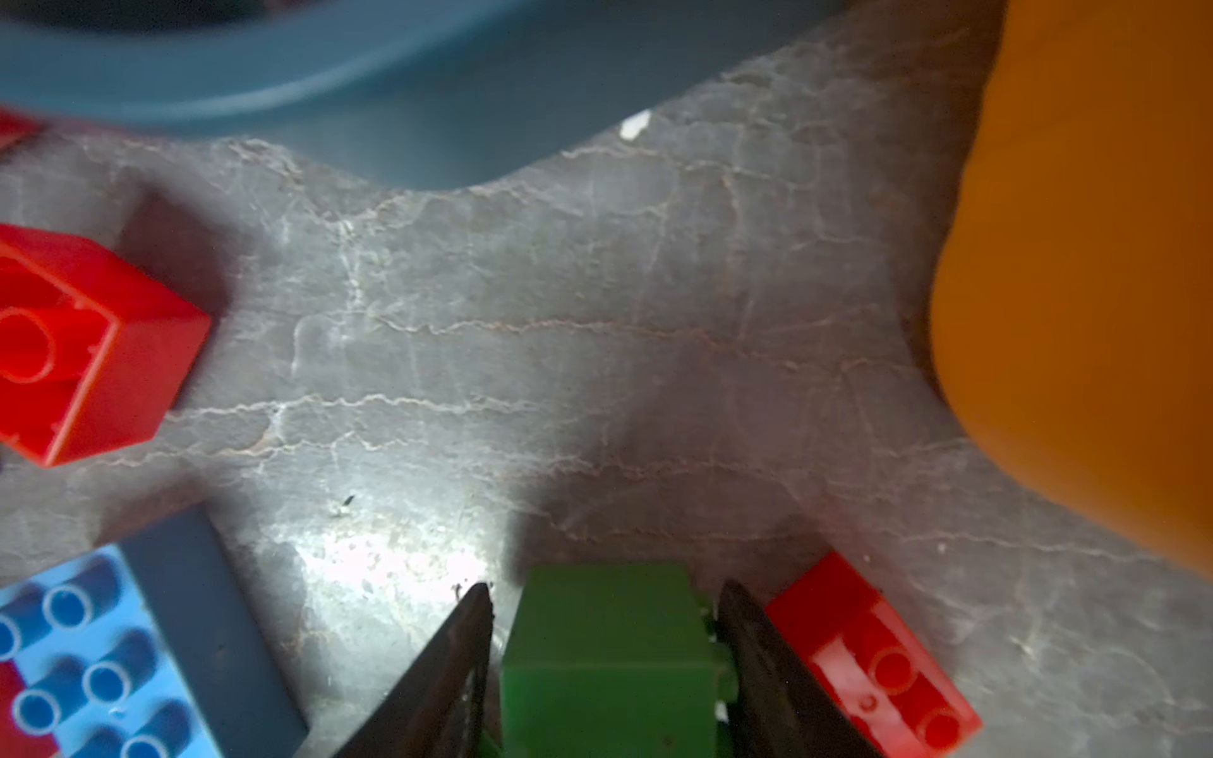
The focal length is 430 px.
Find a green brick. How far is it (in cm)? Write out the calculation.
Pixel: (616, 674)
Edges: (503, 661), (729, 661)
Size in pixels = 729 − 503 = 226 px
Actual size ≈ 4.1 cm
Distance = focal length × actual size ÷ size in pixels = 430 × 4.1 ÷ 226 = 7.8 cm
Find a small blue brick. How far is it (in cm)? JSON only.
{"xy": [128, 630], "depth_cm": 8.9}
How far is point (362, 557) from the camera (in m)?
0.106
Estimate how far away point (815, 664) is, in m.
0.088
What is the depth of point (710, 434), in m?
0.102
